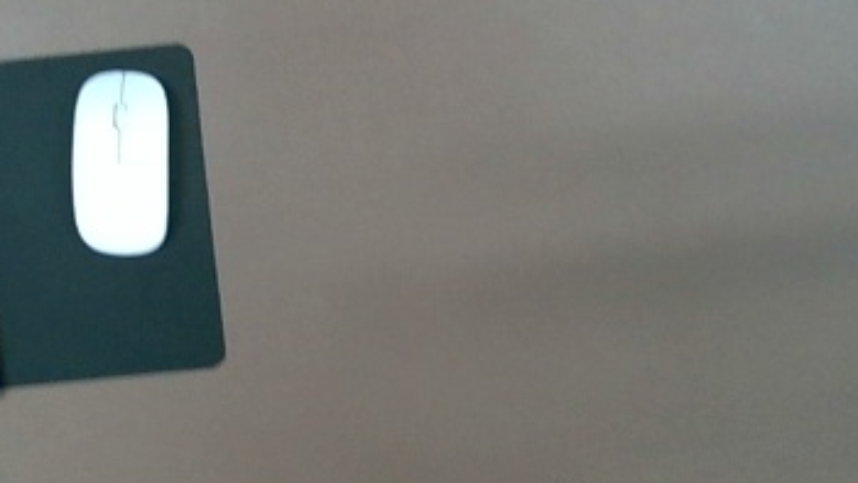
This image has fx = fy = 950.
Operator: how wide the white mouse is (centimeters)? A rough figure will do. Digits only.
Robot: 6
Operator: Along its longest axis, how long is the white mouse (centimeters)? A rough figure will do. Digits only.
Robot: 12
